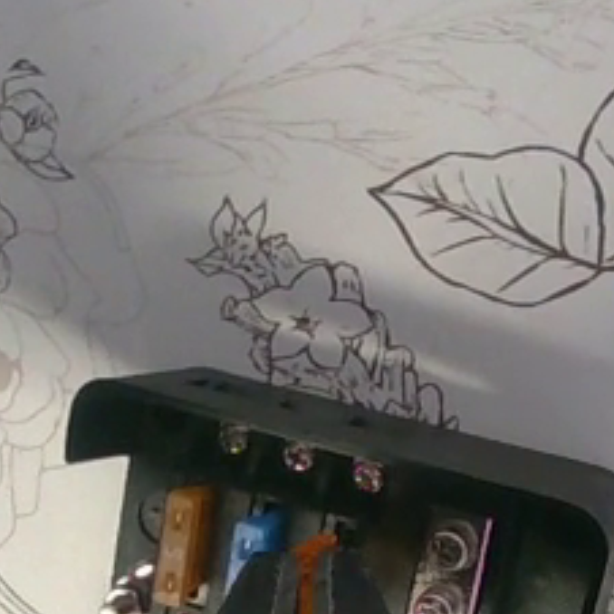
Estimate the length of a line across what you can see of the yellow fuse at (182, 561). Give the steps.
Physical size ≈ 2.0 cm
Edges: (176, 607), (194, 486)
Apparent size = sqrt((194 - 176)^2 + (607 - 486)^2) = 122 px
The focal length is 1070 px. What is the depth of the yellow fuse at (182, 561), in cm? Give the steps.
Distance = focal length * physical size / apparent size = 1070 * 2.0 / 122 = 17.5 cm
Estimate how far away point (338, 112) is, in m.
0.184
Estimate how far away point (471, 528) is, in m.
0.158
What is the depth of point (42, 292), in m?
0.214
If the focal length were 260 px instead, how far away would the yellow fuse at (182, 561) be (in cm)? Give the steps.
Distance = focal length * physical size / apparent size = 260 * 2.0 / 122 = 4.3 cm
